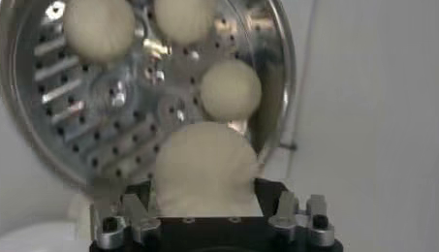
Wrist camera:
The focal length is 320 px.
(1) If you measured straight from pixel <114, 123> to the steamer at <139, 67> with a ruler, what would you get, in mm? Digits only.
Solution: 71
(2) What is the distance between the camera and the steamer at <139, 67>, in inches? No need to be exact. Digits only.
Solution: 14
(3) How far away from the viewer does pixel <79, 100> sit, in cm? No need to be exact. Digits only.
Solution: 33
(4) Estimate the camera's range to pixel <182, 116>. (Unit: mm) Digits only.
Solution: 377
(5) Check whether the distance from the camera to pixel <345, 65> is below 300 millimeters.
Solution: No.
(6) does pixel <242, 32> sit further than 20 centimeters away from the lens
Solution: Yes.
